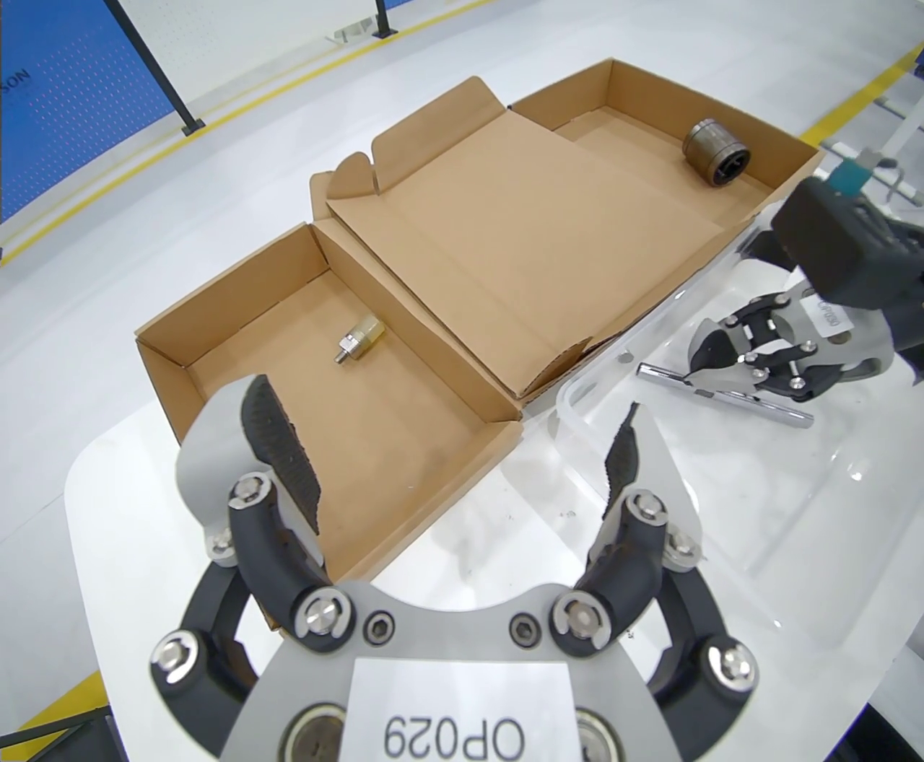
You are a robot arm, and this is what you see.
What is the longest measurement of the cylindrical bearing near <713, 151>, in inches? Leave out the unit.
3.3

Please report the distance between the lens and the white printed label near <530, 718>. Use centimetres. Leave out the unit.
4.9

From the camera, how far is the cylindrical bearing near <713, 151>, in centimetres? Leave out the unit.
40.0

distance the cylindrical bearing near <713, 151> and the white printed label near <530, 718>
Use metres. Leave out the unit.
0.581

